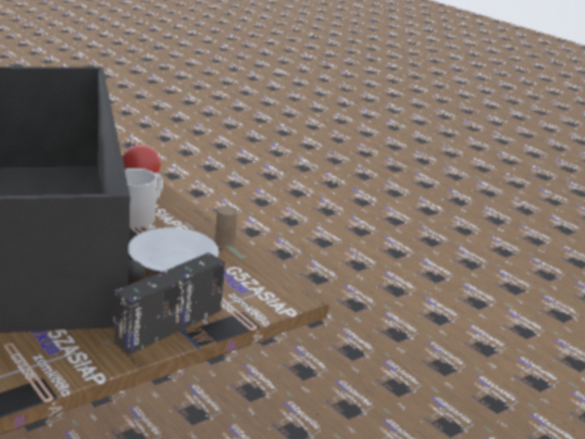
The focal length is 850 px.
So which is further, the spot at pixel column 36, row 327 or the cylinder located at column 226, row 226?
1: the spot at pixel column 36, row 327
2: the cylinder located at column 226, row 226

2

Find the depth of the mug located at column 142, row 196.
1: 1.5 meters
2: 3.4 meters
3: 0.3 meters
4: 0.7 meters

1

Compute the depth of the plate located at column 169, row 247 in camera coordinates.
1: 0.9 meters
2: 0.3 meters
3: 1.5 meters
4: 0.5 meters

3

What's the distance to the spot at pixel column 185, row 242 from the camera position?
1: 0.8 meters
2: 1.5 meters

2

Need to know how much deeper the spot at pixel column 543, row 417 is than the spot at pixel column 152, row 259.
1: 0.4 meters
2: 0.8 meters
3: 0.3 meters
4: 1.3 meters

2

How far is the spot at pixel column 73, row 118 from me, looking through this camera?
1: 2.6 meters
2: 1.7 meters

2

